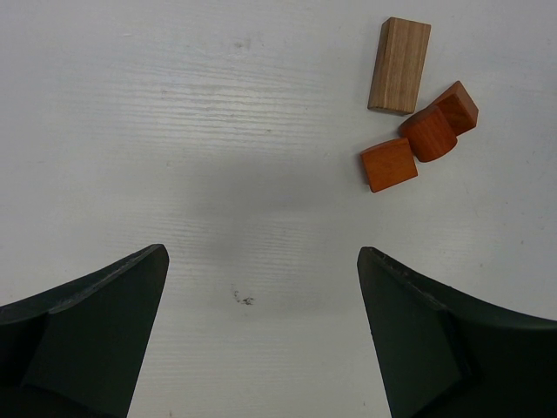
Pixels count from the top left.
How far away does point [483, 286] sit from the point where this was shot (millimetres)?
286 millimetres.
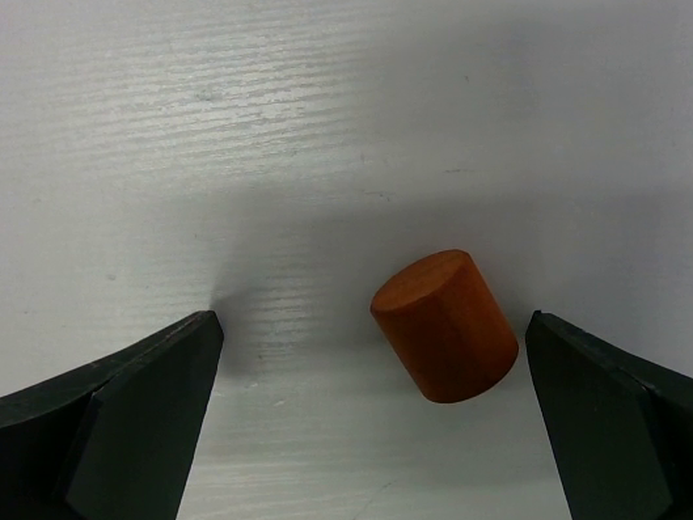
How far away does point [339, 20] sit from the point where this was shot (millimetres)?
128 millimetres.
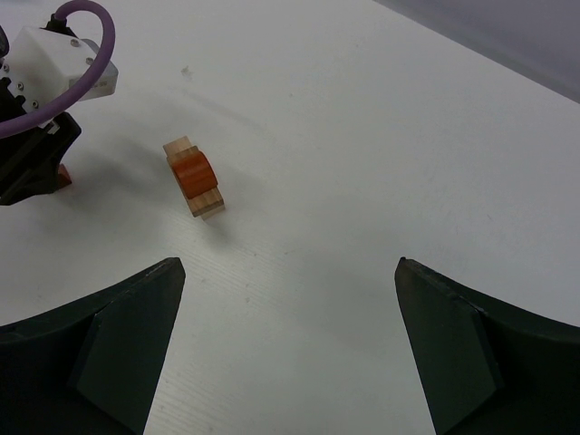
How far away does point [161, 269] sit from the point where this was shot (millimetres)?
128 millimetres.
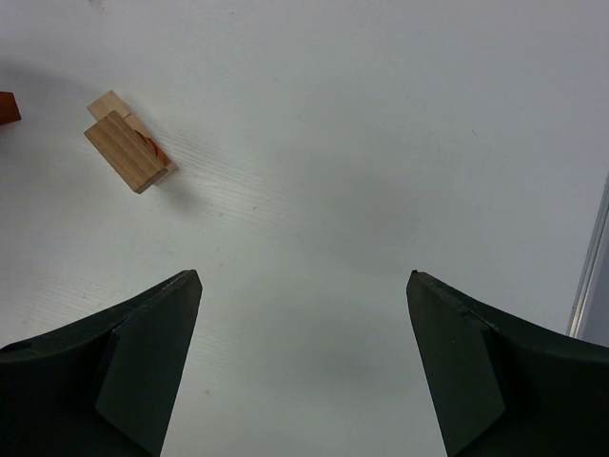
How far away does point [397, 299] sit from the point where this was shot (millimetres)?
405 millimetres.
